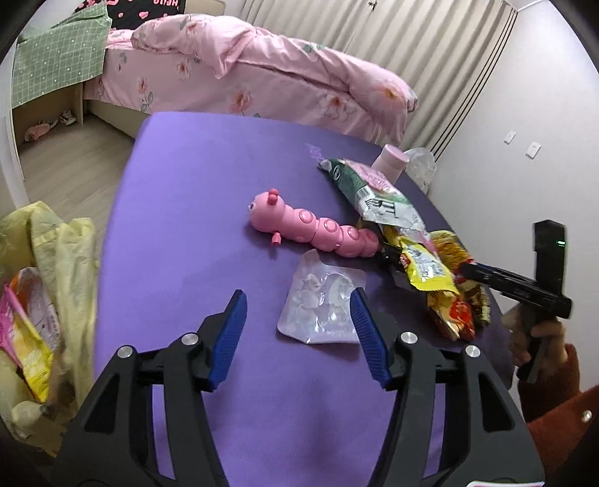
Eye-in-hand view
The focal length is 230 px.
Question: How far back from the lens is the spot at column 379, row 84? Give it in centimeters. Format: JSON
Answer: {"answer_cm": 47.7}

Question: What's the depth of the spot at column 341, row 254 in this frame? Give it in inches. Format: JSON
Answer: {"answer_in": 9.1}

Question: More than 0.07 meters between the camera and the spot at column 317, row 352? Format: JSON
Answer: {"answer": true}

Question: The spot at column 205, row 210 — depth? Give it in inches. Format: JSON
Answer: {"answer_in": 8.4}

